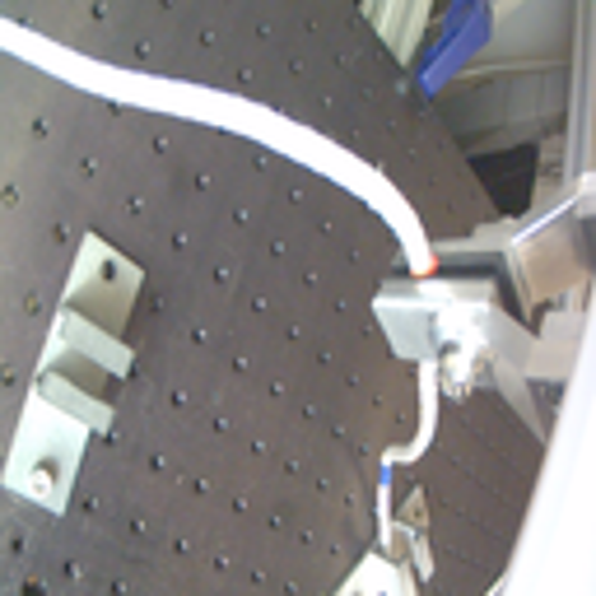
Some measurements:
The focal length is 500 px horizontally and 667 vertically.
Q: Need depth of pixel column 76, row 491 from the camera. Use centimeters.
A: 19.8
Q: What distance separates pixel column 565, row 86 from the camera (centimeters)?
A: 67.5
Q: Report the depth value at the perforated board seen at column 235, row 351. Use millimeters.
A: 245
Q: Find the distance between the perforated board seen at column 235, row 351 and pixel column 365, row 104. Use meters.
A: 0.144
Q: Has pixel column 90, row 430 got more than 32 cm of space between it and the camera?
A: no
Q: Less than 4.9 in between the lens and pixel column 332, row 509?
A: no
